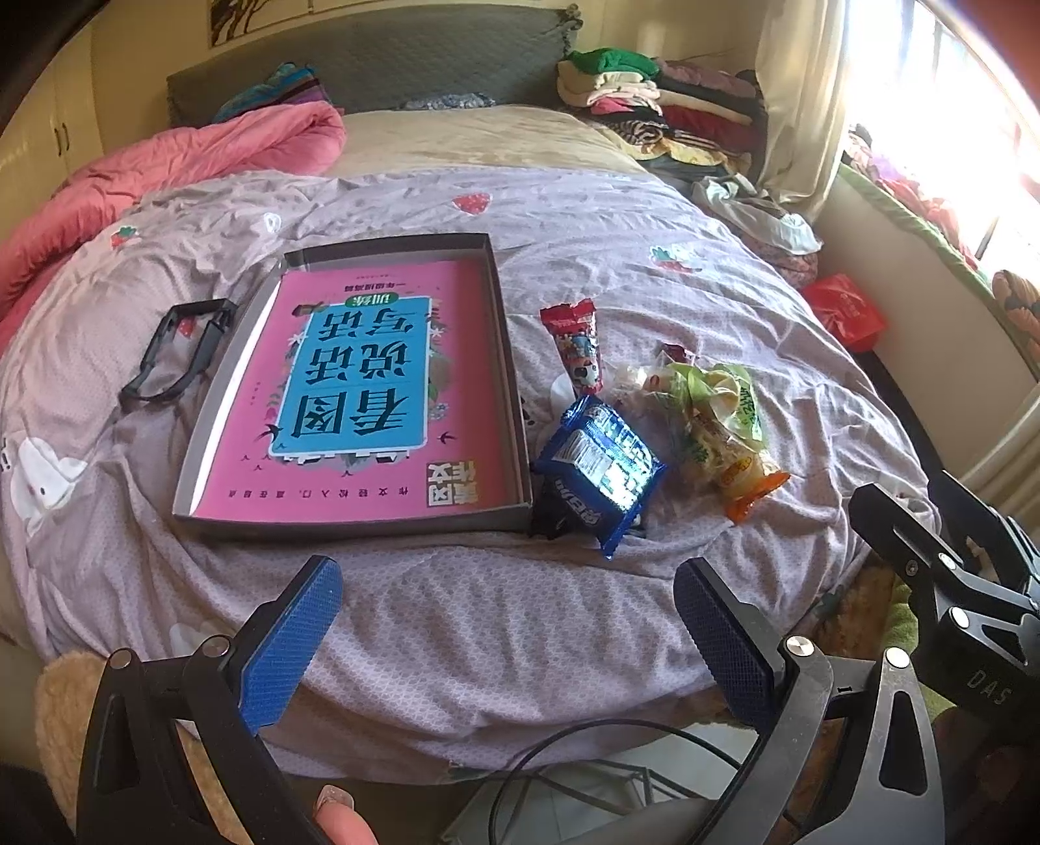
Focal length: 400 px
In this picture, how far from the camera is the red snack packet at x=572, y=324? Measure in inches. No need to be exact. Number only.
10
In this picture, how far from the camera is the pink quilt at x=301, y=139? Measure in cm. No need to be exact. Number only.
64
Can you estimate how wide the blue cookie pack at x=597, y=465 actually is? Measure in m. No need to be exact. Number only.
0.07
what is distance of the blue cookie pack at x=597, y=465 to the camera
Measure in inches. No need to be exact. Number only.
8
